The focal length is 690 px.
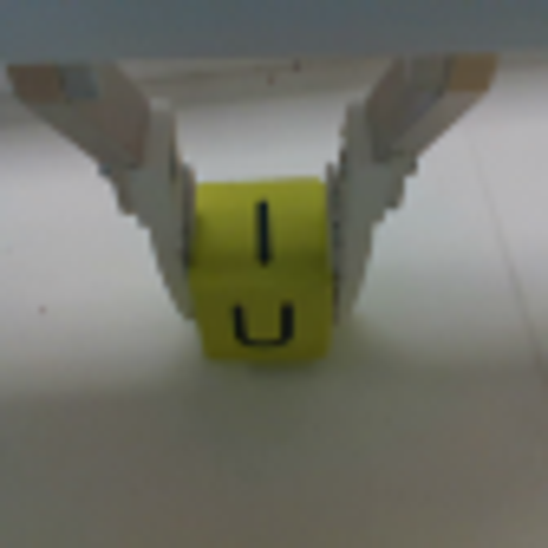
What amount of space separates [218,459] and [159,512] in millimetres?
19

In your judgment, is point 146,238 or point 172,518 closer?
point 172,518

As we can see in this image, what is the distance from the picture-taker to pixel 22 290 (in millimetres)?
212

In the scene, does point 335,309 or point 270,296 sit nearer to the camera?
point 270,296

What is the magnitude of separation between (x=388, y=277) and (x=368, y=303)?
0.037ft

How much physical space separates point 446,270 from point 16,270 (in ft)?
0.438

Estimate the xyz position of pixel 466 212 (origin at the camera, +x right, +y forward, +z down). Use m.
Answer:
(0.059, 0.220, -0.020)

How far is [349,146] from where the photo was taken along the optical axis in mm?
154

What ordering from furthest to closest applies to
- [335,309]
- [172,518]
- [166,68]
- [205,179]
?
[166,68] → [205,179] → [335,309] → [172,518]

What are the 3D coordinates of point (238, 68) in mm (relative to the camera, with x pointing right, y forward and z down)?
(-16, 265, -80)

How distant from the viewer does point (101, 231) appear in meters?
0.224

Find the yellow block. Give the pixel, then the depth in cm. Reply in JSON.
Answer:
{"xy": [264, 290], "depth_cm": 17.5}

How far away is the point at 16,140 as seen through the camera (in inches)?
9.91

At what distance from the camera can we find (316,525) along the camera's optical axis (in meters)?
0.165

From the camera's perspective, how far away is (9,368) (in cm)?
19.6

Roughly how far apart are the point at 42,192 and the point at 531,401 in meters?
0.169

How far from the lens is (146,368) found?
193 mm

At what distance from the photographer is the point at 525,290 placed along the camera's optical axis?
202 millimetres
